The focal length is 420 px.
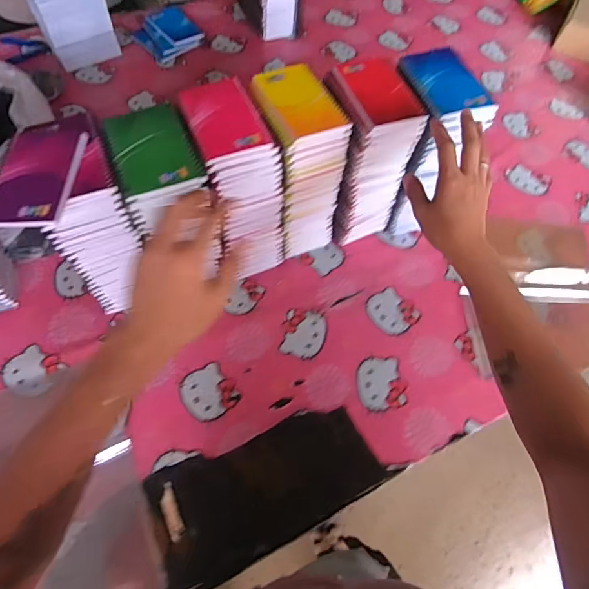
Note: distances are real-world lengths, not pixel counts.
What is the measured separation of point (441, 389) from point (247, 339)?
30.7cm

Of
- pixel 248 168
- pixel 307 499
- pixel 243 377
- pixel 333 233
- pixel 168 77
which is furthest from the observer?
pixel 168 77

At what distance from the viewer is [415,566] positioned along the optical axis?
1.252 metres

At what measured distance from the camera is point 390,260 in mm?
765

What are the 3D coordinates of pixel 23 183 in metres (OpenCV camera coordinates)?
(-0.293, -0.120, 0.453)

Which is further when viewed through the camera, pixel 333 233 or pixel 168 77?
pixel 168 77

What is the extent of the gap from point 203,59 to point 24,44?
422 mm

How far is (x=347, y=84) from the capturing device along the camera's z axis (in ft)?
1.846

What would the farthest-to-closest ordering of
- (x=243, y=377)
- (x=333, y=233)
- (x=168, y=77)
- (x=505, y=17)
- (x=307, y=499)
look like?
1. (x=505, y=17)
2. (x=168, y=77)
3. (x=333, y=233)
4. (x=243, y=377)
5. (x=307, y=499)

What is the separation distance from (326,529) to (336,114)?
1242mm

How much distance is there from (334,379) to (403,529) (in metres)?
0.889

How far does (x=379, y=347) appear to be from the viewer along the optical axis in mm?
674

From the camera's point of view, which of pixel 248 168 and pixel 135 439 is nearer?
pixel 248 168

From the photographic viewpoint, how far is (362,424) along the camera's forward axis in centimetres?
61.4

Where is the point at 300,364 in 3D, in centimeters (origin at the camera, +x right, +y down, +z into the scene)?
(0.9, 10.7, 65.3)

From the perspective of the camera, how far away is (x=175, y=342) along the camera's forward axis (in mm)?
353

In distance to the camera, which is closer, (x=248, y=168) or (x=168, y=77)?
(x=248, y=168)

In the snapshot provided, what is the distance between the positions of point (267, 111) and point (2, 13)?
3.413 feet

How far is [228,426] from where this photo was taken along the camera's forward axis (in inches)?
23.81

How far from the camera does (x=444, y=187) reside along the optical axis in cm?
46.3

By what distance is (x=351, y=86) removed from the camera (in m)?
0.558

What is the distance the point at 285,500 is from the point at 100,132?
0.525 metres

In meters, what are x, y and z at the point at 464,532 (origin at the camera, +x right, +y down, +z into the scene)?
(0.544, 0.763, 1.367)
